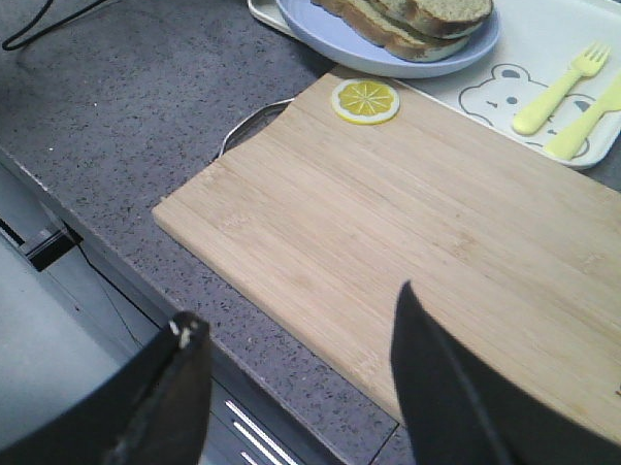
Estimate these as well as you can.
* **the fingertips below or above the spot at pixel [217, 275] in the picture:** Below
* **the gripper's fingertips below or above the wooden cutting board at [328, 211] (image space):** Below
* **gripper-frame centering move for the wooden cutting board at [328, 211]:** 2.5 centimetres right, 6.2 centimetres down
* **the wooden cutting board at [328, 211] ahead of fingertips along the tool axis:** 24.5 centimetres
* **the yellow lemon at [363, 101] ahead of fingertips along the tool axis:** 34.1 centimetres
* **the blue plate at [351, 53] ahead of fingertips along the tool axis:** 35.5 centimetres
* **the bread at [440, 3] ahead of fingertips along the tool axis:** 38.6 centimetres
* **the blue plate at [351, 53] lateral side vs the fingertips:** Right
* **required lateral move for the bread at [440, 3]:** Right
